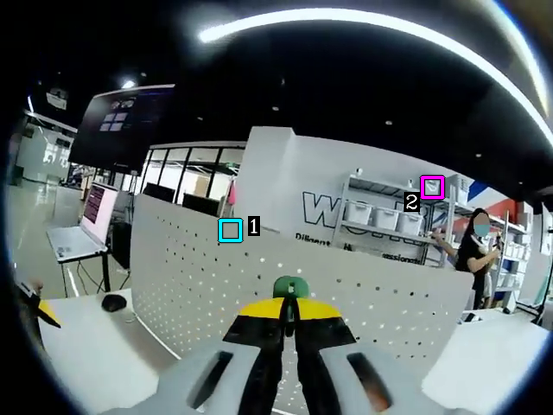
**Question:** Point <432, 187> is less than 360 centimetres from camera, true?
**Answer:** Yes.

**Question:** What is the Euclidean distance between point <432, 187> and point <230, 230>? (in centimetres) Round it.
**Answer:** Around 264 centimetres.

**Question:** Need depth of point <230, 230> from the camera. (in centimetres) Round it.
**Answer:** Around 26 centimetres.

